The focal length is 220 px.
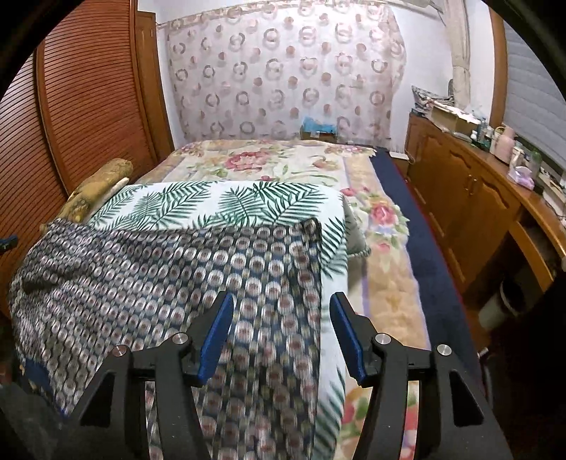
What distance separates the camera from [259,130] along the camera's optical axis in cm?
200.1

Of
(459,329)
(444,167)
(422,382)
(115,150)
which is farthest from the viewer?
(444,167)

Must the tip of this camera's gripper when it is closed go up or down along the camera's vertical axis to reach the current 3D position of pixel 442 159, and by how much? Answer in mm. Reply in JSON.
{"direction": "up", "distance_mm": 624}

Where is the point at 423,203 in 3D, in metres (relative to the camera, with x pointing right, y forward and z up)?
(1.168, 1.523, 0.309)

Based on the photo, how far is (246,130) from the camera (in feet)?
6.58

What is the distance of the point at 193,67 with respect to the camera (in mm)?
1560

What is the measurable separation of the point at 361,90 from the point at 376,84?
17.0cm

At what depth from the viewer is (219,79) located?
1.66 meters

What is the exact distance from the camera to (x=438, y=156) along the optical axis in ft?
4.08

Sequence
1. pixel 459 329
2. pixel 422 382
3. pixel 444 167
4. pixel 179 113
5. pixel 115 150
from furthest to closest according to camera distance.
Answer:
pixel 179 113, pixel 444 167, pixel 115 150, pixel 459 329, pixel 422 382

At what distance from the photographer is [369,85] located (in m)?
1.53

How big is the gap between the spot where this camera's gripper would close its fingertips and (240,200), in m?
0.28

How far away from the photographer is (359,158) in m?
1.24

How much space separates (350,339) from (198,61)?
2471 millimetres

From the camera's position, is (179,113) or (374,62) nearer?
(374,62)

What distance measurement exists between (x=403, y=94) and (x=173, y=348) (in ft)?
7.74

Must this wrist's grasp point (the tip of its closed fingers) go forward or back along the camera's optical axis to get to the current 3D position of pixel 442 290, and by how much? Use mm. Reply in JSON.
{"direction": "forward", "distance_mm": 395}

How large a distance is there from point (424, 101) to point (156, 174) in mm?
2311

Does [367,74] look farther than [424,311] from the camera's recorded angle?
Yes

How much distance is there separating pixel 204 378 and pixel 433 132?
1.92m

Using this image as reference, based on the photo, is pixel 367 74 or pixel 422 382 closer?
pixel 422 382

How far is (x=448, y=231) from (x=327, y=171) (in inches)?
37.10

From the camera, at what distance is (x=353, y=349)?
77mm

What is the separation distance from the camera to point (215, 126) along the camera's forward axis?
2.00 metres

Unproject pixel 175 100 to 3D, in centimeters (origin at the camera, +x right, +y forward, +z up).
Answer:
(-114.5, 180.8, 151.0)

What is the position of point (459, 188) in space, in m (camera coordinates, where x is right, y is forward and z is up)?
(1.110, 1.014, 0.327)

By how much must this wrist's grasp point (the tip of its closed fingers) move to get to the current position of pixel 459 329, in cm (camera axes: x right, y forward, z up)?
(48.8, 29.2, -20.6)
